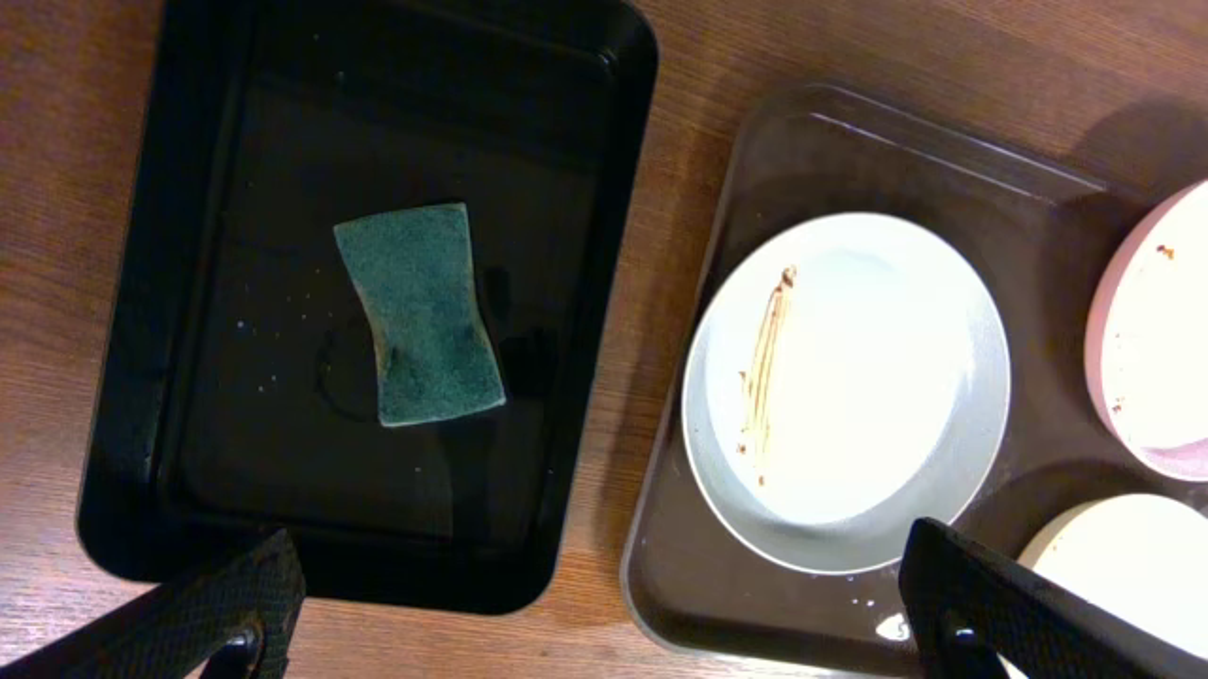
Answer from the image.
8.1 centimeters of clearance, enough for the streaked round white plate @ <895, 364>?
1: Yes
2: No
2
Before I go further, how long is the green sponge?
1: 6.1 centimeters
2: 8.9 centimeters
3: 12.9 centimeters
2
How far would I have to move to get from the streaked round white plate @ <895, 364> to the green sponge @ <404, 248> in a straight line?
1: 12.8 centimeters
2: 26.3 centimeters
2
